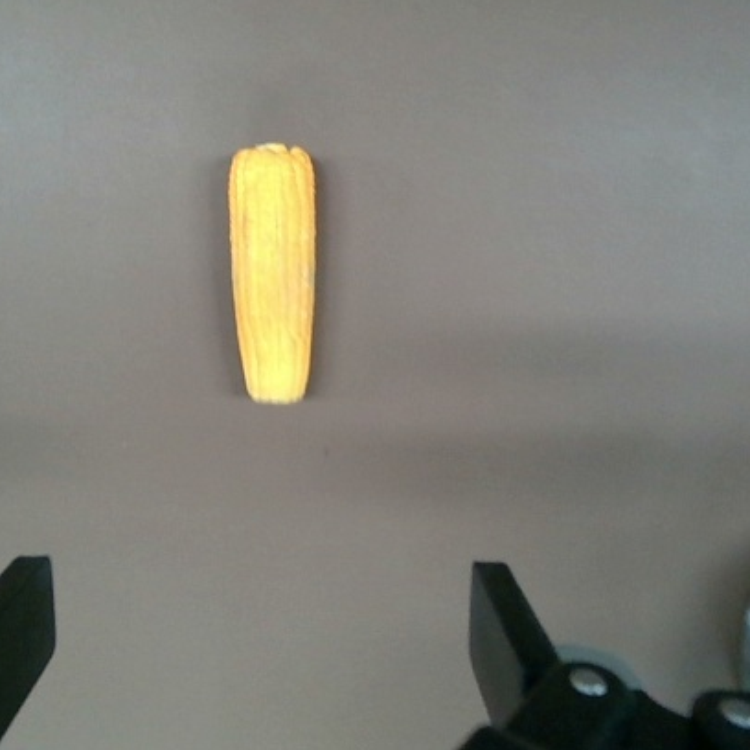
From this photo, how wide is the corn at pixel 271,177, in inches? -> About 1.9 in across.
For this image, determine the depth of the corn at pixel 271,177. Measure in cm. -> Depth: 40.6 cm.
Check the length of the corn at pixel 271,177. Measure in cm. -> About 15.5 cm, I think.
